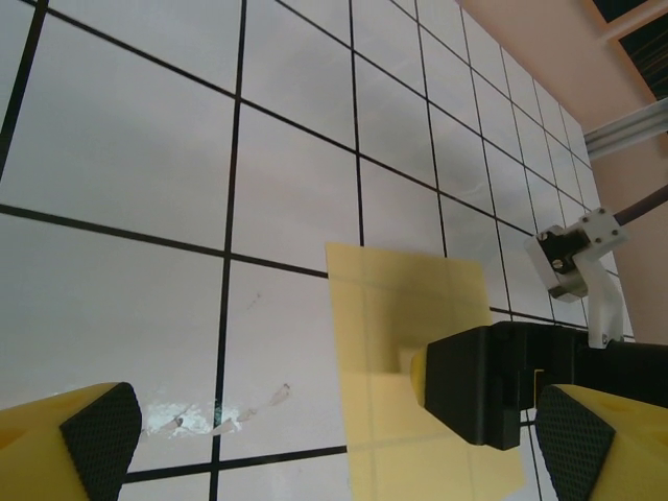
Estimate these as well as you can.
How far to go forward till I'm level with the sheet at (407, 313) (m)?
0.180 m.
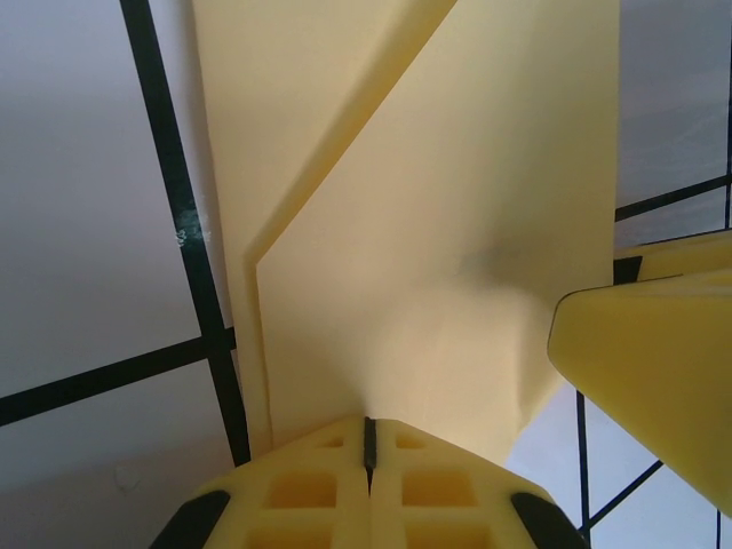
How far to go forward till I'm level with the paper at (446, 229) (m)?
0.023 m.
